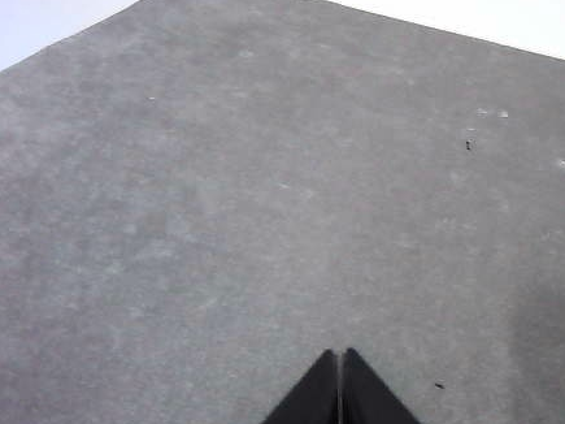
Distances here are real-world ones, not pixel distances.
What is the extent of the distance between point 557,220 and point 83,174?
0.312 meters

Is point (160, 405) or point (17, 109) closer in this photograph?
point (160, 405)

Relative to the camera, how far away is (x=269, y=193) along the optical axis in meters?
0.380

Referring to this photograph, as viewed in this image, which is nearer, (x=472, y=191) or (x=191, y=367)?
(x=191, y=367)

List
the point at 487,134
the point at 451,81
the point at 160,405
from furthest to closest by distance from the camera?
1. the point at 451,81
2. the point at 487,134
3. the point at 160,405

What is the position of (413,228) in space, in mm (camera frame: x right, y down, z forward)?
(83, 10, 367)

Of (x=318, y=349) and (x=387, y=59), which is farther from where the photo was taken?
(x=387, y=59)

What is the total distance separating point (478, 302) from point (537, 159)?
0.650 ft

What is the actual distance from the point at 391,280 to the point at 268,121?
18.6 centimetres

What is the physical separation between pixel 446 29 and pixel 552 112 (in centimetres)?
21.3

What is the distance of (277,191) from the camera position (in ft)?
1.255

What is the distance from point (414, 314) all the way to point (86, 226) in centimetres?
18.3

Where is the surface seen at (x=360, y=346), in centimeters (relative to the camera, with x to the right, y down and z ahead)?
(3.8, 6.6, 28.4)

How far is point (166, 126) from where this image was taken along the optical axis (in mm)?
432

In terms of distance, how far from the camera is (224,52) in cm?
55.5

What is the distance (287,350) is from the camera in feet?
0.911

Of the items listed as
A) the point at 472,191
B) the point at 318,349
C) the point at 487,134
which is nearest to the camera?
the point at 318,349

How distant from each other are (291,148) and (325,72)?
153 mm

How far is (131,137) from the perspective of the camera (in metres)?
0.414

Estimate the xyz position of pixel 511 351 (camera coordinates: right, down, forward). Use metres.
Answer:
(0.117, 0.072, 0.291)

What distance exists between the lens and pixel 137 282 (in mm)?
304

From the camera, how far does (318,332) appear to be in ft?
0.946

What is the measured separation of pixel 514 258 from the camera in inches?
13.96
